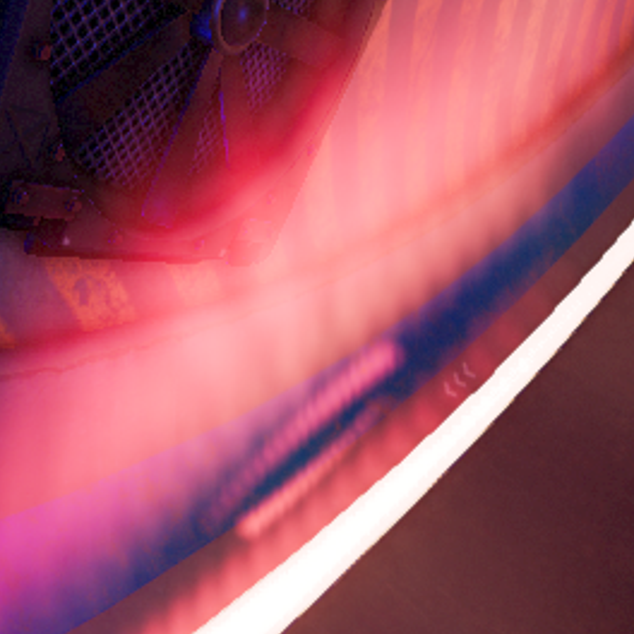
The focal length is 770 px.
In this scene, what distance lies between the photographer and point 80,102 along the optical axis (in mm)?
7747

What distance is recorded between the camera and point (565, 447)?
17654 millimetres

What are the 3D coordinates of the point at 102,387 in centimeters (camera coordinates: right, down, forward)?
(-269, 95, 957)

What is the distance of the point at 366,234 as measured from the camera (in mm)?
16072

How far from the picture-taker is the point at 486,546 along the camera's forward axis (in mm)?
14275

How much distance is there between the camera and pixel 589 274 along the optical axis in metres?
23.7

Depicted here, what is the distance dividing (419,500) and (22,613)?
27.7ft

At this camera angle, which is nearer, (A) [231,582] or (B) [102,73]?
(B) [102,73]

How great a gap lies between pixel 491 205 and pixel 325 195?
6.86 metres

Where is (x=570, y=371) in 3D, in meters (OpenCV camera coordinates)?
(6.54, 1.55, 19.98)

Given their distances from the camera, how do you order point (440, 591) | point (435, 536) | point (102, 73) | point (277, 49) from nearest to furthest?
1. point (102, 73)
2. point (277, 49)
3. point (440, 591)
4. point (435, 536)

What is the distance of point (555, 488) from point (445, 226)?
6336 mm

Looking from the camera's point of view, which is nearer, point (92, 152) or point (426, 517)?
point (92, 152)

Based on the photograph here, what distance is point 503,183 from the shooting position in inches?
793

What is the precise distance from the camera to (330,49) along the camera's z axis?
1050cm

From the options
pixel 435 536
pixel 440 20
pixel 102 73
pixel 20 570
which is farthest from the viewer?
pixel 440 20

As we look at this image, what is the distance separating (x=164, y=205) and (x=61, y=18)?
231 cm

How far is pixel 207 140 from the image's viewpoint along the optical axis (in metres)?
10.1

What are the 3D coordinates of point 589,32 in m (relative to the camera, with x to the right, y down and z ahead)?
(7.40, -7.41, 22.71)

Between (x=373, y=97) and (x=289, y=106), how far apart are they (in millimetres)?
3743

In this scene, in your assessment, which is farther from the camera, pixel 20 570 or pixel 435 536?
pixel 435 536

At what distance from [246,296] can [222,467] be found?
2805 mm

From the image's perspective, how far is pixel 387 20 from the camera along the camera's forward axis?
44.3ft
